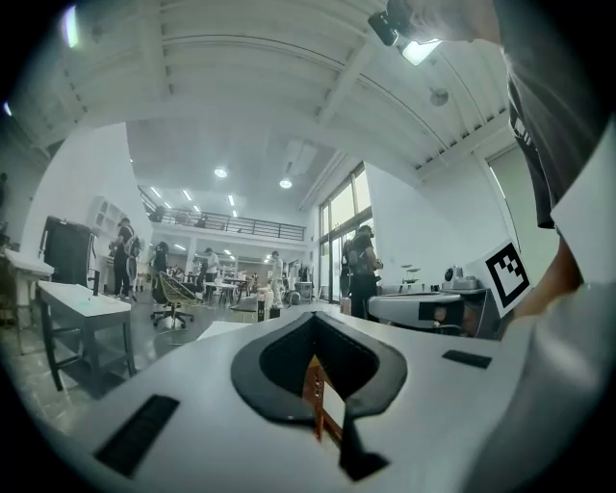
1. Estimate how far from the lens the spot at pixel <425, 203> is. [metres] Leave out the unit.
2.029
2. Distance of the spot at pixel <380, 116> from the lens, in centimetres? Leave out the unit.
132.2
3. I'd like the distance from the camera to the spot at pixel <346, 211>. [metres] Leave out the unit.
4.912
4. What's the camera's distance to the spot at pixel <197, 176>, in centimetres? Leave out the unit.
554.5
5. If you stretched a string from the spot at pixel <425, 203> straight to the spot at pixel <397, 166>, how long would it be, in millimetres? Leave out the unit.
821
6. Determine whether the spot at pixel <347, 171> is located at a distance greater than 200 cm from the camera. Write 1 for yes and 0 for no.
1
